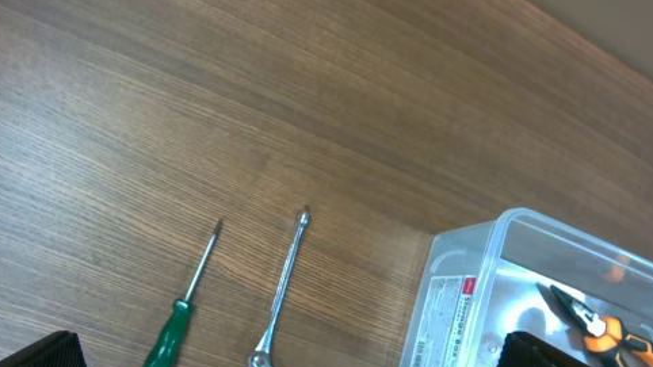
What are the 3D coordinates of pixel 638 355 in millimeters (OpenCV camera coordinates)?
(302, 167, 440)

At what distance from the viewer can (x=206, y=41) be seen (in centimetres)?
36.0

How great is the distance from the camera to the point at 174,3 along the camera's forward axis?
1.171 ft

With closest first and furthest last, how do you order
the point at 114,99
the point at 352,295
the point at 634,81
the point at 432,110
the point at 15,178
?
the point at 15,178, the point at 114,99, the point at 352,295, the point at 432,110, the point at 634,81

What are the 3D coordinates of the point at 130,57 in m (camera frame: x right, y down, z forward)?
(-0.154, -0.099, 0.337)

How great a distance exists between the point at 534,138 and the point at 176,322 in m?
0.376

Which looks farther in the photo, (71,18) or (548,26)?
(548,26)

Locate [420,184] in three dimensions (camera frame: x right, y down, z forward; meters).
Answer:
(0.083, 0.002, 0.401)

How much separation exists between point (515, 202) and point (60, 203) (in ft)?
1.290

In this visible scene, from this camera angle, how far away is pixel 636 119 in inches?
19.90

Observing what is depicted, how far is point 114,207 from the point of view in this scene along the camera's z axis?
0.313 metres

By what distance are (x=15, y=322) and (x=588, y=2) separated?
58.1 cm

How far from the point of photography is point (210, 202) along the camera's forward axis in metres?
0.337

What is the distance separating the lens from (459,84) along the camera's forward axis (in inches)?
17.17

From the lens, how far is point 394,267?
37.8 centimetres

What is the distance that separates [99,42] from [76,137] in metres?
0.078

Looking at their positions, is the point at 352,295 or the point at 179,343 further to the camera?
the point at 352,295

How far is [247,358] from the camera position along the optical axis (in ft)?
1.064

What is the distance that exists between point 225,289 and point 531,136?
33.2 centimetres

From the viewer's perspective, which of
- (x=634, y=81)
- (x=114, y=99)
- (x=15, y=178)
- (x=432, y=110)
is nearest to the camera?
(x=15, y=178)

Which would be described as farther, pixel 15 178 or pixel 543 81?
pixel 543 81

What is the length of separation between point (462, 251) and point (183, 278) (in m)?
0.208

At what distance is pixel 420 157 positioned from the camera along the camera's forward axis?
1.334 ft
